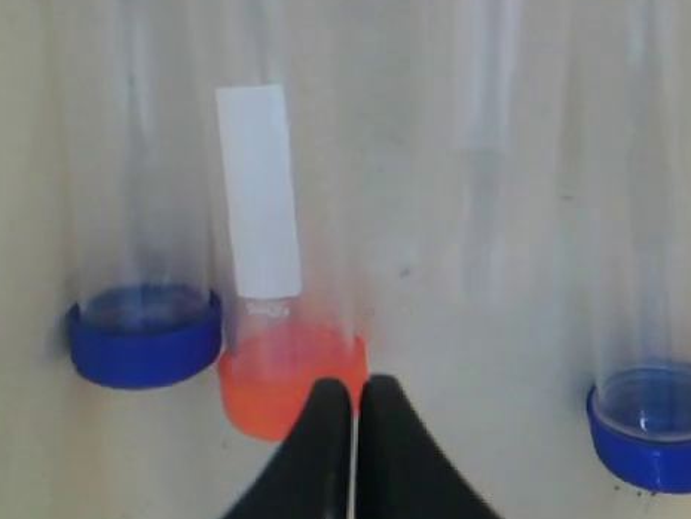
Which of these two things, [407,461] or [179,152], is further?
[179,152]

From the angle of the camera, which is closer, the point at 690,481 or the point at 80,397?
the point at 690,481

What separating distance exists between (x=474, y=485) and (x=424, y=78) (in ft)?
0.355

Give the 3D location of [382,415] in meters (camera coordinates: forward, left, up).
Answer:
(0.101, -0.005, -0.021)

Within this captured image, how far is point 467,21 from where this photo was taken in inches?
6.17

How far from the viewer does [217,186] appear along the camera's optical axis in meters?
0.175

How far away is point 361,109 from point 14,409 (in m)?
0.099

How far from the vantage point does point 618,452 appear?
162mm

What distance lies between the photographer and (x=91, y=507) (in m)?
0.198

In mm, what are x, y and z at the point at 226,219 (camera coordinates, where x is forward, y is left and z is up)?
(178, 29, 10)

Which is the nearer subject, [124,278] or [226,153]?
[226,153]

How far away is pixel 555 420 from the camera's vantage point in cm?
18.8

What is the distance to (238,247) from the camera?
0.154 m

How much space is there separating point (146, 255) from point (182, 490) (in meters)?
0.071

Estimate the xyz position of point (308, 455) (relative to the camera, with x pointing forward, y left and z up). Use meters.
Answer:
(0.091, 0.005, -0.024)

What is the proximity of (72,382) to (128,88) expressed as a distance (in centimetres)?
7.2

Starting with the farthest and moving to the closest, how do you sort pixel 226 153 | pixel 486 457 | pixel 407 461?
pixel 486 457 → pixel 226 153 → pixel 407 461

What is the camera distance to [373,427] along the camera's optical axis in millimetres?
98

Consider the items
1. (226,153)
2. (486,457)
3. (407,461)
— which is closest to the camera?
(407,461)

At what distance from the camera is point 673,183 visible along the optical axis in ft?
0.537

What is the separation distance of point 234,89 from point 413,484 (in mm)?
88

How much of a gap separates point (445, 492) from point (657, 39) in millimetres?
116

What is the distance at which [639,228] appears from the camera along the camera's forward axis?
168 mm
